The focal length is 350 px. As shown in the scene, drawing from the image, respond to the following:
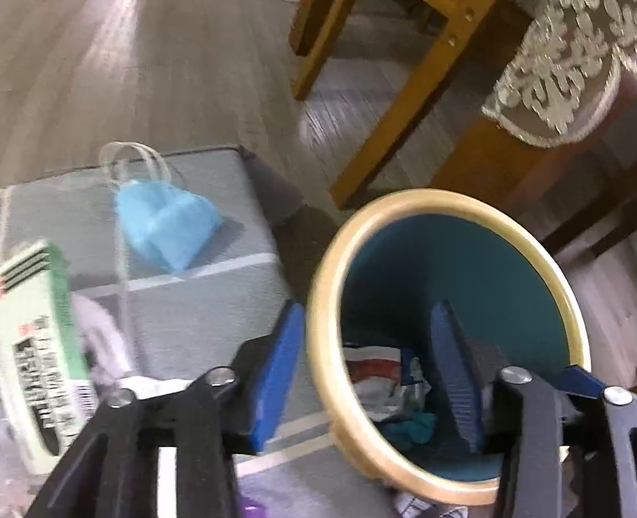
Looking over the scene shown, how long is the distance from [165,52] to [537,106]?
0.818m

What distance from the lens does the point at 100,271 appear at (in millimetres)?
213

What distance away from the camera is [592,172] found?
3.365ft

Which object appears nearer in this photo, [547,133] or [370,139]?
[547,133]

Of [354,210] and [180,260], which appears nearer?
[180,260]

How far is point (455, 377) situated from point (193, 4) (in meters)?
1.207

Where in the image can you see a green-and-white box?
(32,354)

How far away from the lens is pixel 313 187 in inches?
24.14

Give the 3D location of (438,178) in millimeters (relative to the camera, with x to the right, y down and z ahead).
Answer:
(158, -106, 437)

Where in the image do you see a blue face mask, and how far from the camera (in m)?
(168,223), 0.207 m

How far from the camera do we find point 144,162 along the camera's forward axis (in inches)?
10.31

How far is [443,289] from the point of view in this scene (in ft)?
1.270

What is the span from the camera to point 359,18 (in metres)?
1.074

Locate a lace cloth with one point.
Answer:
[629,24]

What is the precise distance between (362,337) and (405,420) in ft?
0.394

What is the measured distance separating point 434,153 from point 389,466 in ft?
2.411

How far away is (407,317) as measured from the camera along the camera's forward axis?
0.439 metres

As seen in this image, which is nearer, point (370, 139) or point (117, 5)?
point (370, 139)

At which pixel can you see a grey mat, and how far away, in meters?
(214,286), 0.232 meters

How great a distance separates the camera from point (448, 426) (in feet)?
1.173

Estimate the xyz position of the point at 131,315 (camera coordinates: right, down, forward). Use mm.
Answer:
(-125, 39, 207)
